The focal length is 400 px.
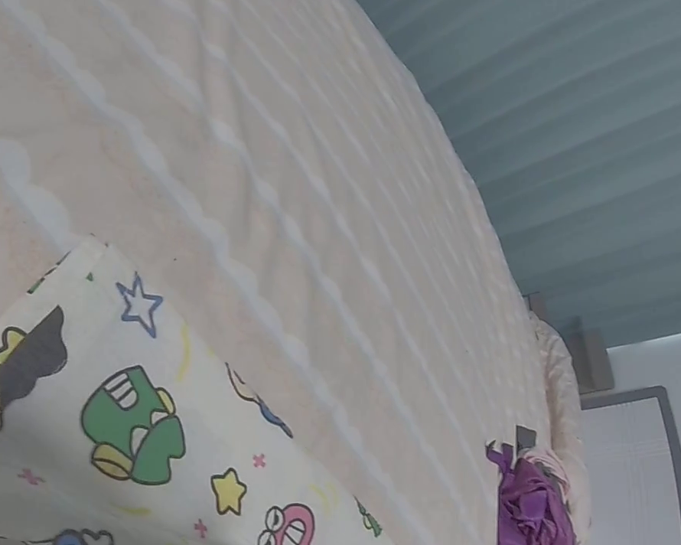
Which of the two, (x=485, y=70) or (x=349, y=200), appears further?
(x=485, y=70)

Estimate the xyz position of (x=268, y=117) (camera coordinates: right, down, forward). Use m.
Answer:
(-0.053, -0.130, 0.332)

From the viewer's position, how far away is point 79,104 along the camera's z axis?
17.7cm

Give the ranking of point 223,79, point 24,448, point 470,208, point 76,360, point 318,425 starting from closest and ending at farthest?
point 24,448 < point 76,360 < point 318,425 < point 223,79 < point 470,208

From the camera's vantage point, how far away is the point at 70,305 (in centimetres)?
12.6

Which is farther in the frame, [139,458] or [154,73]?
[154,73]

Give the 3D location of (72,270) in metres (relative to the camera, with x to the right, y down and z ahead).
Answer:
(-0.103, -0.006, 0.135)

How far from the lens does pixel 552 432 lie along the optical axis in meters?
1.078

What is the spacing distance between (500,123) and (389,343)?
50.67 inches

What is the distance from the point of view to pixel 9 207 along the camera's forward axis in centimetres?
12.5

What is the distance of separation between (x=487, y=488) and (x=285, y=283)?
0.439 meters

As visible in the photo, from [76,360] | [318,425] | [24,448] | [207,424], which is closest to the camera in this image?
[24,448]

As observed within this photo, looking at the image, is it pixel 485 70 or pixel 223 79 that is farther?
pixel 485 70

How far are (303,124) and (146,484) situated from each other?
0.342 metres

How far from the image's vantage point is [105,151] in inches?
7.02

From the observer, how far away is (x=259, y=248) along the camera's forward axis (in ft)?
0.821

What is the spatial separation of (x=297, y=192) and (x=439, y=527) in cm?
32.6

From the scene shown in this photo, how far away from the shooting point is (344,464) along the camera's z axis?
0.245m

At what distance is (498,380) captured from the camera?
0.695 m

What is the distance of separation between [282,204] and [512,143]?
1.355m

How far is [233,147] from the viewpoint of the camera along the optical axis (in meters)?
0.271

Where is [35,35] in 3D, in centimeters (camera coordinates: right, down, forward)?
(-15.0, -14.6, 17.0)

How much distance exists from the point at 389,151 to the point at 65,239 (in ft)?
1.658
